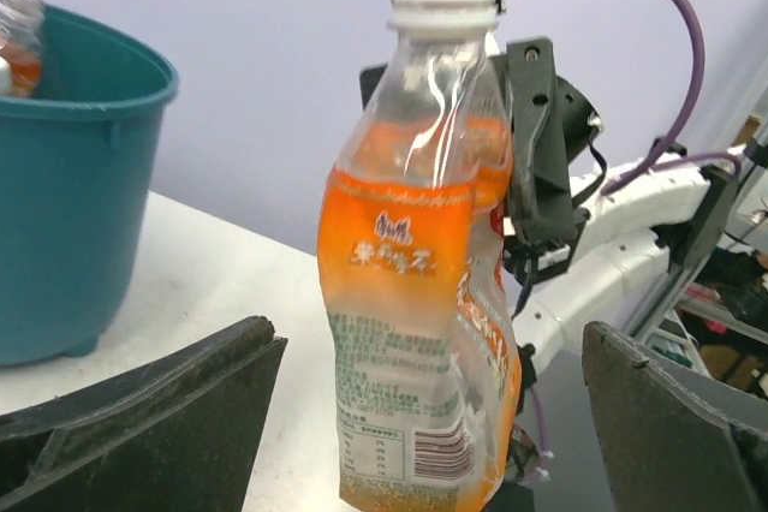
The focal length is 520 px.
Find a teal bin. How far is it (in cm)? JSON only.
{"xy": [45, 158], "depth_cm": 35.1}
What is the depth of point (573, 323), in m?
0.55
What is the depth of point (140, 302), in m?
0.59
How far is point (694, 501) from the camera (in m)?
0.08
